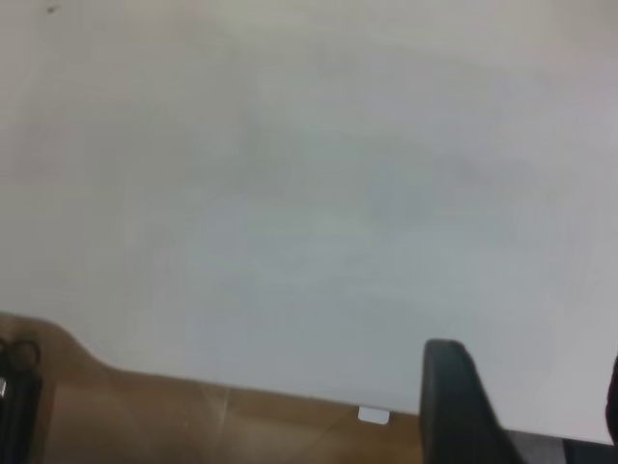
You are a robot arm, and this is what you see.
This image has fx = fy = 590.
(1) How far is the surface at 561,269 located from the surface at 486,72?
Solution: approx 16.9 centimeters
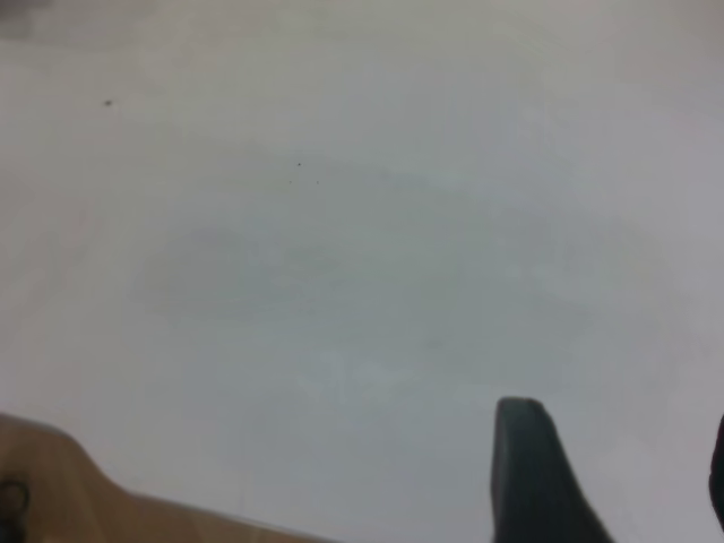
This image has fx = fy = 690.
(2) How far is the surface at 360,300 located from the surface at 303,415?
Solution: approx 9.0 centimeters
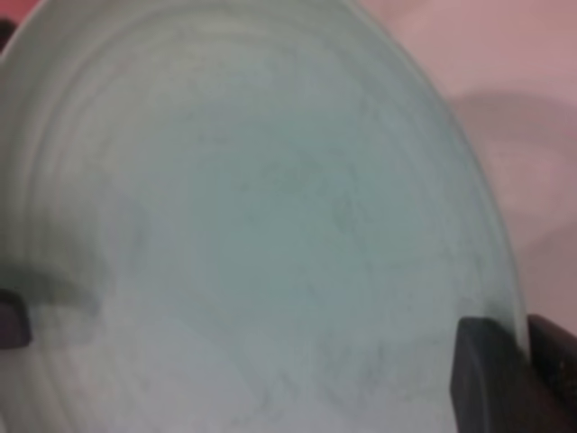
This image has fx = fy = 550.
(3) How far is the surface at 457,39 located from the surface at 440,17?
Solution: approx 1.8 centimeters
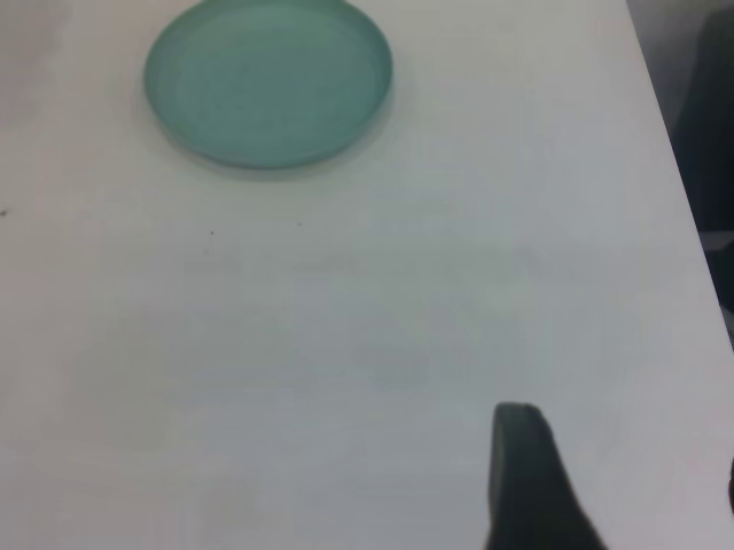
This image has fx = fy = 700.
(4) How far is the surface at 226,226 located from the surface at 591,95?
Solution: approx 33.1 centimeters
